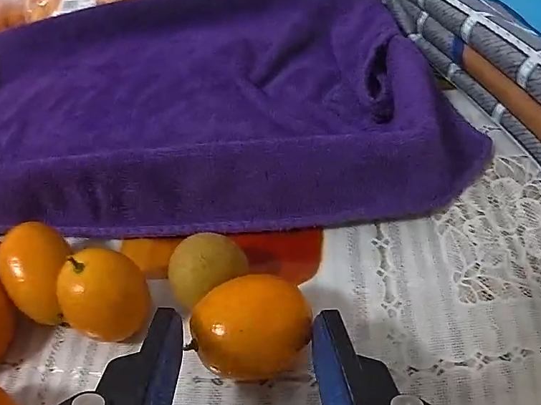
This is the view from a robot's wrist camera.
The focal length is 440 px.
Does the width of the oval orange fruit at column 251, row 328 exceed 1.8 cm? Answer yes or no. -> yes
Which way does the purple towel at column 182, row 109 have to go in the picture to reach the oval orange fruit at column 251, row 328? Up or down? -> down
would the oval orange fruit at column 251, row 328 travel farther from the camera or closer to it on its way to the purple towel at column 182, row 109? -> farther
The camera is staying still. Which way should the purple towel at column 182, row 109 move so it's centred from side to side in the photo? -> right
